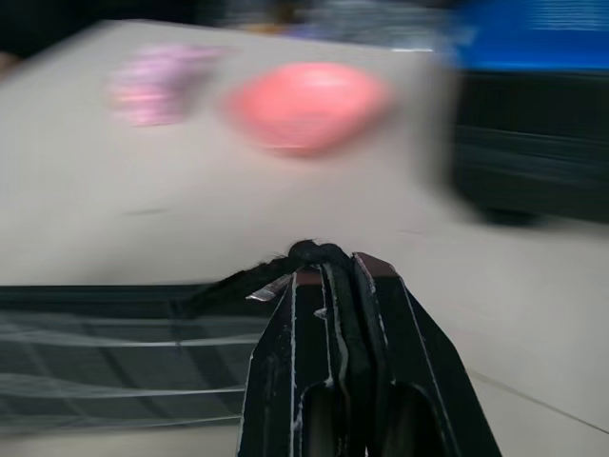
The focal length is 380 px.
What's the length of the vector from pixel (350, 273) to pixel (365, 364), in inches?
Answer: about 1.0 in
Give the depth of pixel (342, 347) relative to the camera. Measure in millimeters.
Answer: about 63 mm
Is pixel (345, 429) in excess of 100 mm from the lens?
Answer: no
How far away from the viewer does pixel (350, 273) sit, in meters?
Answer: about 0.082 m
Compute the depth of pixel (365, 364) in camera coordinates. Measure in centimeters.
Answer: about 6.0 cm
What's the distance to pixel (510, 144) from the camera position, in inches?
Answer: about 9.7 in
